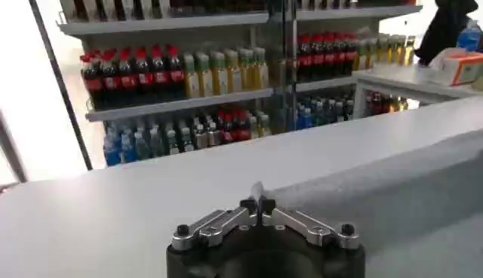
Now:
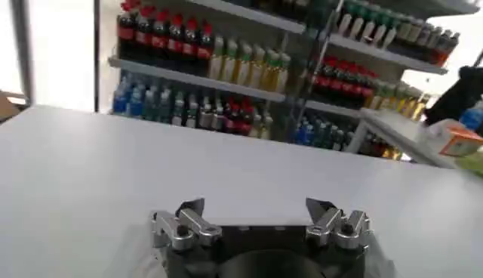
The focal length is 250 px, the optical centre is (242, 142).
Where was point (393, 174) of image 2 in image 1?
[419, 123]
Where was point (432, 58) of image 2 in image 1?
[402, 0]
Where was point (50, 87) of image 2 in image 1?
[42, 164]
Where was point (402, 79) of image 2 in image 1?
[380, 31]
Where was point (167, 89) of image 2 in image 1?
[154, 124]
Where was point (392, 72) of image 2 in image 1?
[369, 28]
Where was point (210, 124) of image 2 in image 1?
[208, 143]
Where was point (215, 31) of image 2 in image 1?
[182, 50]
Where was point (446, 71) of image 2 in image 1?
[421, 6]
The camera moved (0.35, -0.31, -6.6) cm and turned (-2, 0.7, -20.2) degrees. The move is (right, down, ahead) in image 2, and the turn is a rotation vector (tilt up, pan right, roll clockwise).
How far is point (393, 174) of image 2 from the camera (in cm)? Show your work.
In image 1: (419, 123)
Lens distortion: small
With the camera's turn undone = (419, 123) rotated by (2, -0.7, 20.2) degrees = (412, 176)
Disparity in x = 412 - 393 = 19 px
Pixels from centre = 412 - 242 = 170 px
Depth = (focal length × move right - pixels from centre × move ahead) / disparity = (250 × 0.35 - 170 × (-6.6)) / 19 = (87.5 - (-1122)) / 19 = 1209.5 / 19 = 63.7 cm
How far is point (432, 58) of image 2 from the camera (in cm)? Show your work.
In image 1: (402, 0)
Lens distortion: small
With the camera's turn undone = (402, 0) rotated by (2, -0.7, 20.2) degrees = (441, 54)
Disparity in x = 441 - 432 = 9 px, too small to triangulate
Depth by eye ≈ 149.4 cm
